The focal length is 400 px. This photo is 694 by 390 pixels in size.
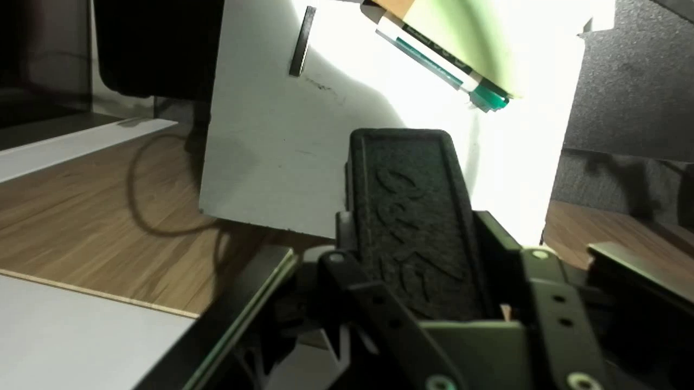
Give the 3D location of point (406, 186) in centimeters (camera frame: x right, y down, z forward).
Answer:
(2.4, -0.4, 16.2)

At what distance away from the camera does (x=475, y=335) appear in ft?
0.302

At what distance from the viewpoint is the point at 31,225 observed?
0.602 metres

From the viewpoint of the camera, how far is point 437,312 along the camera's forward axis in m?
0.131

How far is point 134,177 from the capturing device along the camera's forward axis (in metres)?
0.845

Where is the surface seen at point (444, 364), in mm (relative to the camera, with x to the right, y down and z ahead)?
(18, 31, 73)

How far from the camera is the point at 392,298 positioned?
0.315 feet

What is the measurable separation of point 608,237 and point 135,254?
1.082 metres

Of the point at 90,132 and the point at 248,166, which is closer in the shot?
the point at 248,166

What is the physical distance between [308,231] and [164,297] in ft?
0.821

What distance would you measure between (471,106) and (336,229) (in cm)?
22.7

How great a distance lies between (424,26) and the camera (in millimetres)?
293

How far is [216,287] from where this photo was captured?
53.2 cm

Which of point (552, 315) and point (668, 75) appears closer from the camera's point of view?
point (552, 315)

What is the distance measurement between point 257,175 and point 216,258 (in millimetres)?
283

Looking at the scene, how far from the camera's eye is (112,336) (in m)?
0.438

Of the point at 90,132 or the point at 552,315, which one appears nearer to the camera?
the point at 552,315
